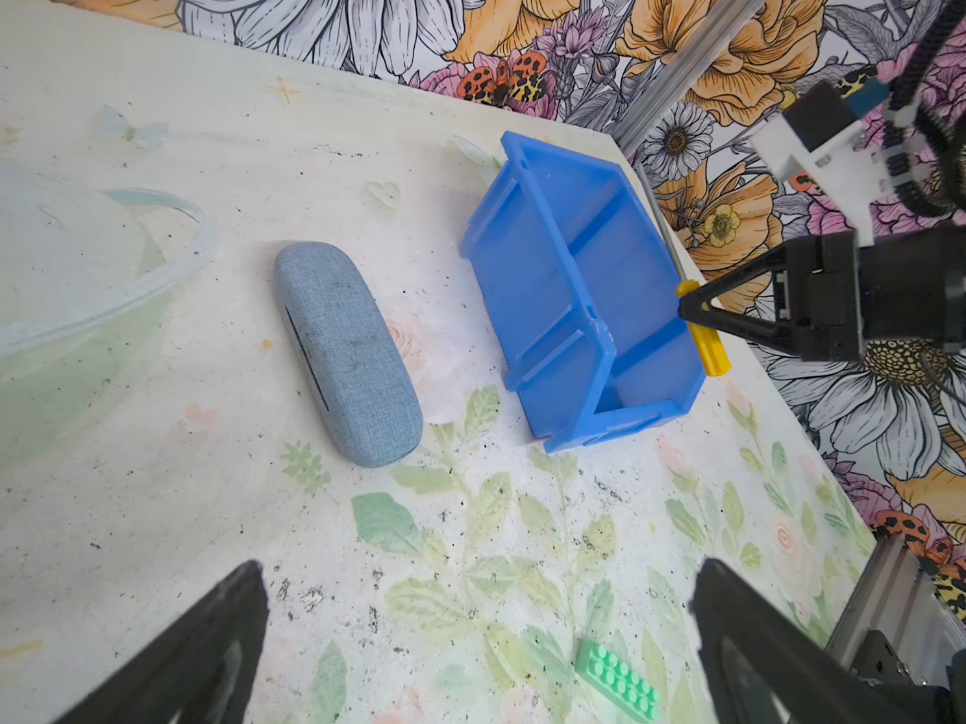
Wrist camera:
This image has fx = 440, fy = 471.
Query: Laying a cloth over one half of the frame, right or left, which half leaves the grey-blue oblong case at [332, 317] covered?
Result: Left.
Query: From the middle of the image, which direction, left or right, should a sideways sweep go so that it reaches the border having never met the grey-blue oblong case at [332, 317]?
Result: Right.
